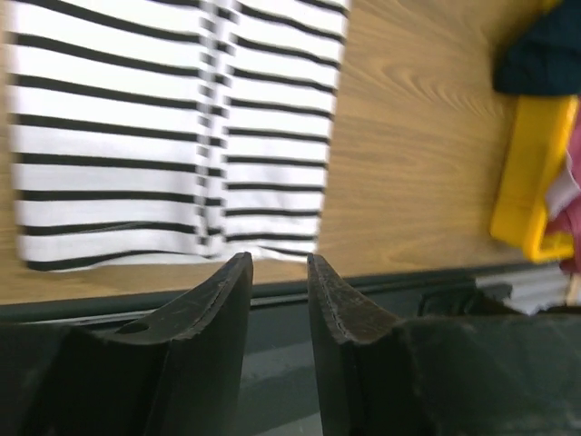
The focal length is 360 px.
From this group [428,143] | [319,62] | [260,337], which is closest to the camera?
[319,62]

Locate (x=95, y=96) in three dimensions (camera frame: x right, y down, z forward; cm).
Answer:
(-10.7, -6.8, 19.0)

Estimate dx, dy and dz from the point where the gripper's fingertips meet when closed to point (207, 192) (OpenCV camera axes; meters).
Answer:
(-0.050, -0.037, 0.083)

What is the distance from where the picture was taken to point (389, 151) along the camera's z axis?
12.78 inches

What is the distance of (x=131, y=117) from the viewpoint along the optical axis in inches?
7.92

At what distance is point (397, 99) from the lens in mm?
314

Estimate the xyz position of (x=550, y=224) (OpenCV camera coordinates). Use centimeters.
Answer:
(29.6, 0.2, 40.3)

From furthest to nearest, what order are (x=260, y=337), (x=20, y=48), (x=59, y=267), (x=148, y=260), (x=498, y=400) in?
(x=260, y=337), (x=148, y=260), (x=59, y=267), (x=20, y=48), (x=498, y=400)

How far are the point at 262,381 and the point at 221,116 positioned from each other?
224 millimetres

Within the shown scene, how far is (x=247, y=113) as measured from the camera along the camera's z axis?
236 mm

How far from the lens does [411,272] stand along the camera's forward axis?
0.389 metres

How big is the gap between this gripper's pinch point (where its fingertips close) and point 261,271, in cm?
13.6

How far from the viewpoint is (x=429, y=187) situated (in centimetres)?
36.8

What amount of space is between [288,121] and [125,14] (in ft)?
0.378

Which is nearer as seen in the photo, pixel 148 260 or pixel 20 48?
pixel 20 48

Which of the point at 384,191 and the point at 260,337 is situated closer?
the point at 260,337

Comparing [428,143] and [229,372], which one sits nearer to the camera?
[229,372]

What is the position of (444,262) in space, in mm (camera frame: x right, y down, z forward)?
(178, 46, 415)

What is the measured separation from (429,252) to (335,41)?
9.72 inches

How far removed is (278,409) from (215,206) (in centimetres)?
20.8

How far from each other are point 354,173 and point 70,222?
0.215 metres

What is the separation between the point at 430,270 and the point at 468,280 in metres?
0.090

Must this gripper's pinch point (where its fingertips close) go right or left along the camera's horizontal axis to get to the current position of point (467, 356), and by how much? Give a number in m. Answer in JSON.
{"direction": "right", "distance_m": 0.022}

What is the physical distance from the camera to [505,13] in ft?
1.196

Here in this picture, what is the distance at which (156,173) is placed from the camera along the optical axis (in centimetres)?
21.5

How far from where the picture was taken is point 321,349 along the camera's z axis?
0.250 ft

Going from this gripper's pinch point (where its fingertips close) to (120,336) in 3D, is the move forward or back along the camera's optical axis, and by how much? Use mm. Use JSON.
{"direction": "back", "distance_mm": 84}
